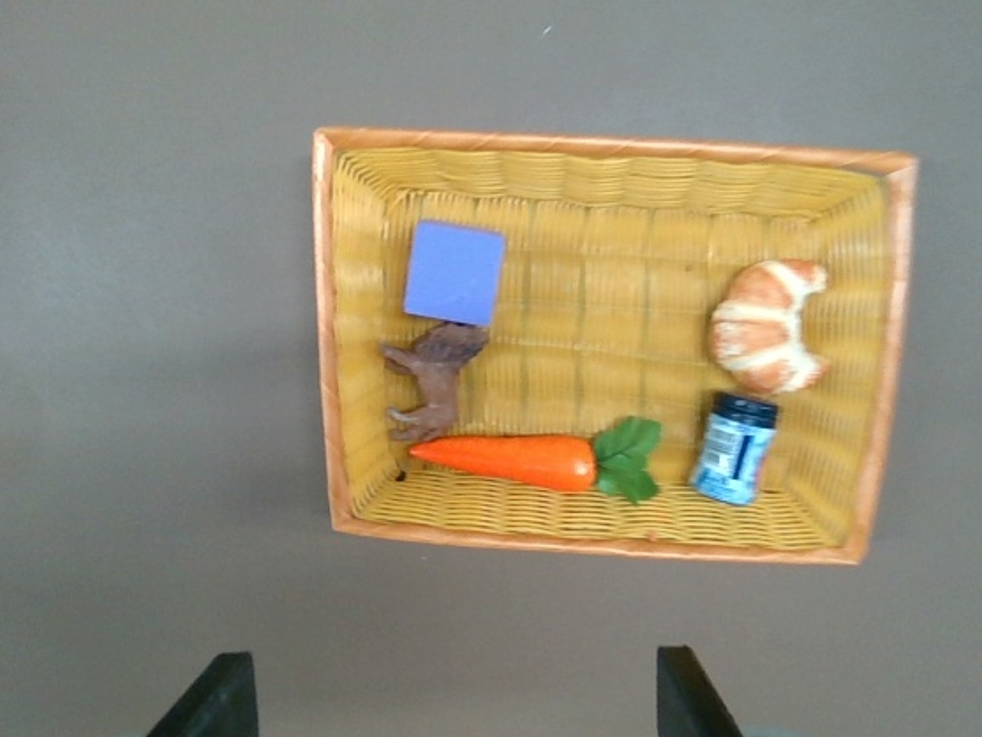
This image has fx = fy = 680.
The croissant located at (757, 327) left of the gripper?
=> Nope
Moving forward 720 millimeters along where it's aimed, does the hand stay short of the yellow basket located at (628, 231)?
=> Nope
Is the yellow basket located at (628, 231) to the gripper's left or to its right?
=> right
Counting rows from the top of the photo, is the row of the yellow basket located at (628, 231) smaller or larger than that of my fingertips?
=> Smaller
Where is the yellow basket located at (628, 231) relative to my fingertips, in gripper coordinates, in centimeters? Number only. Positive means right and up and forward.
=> (10.7, 15.1, 36.3)
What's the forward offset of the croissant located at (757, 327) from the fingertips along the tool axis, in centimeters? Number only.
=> 32.0
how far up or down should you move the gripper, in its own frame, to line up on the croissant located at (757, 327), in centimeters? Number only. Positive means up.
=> 8.1
